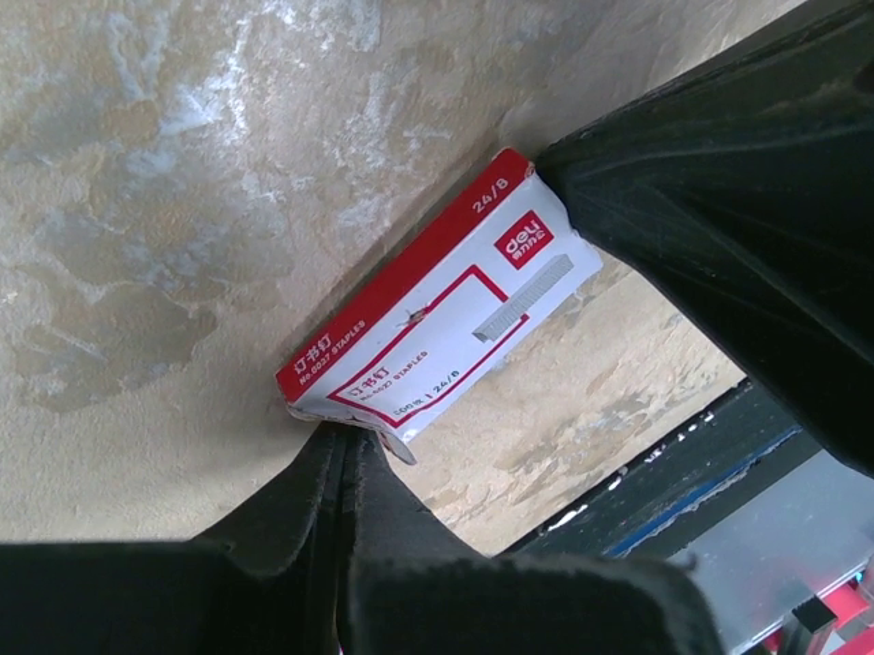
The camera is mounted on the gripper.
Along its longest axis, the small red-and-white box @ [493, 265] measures 6.6 centimeters.
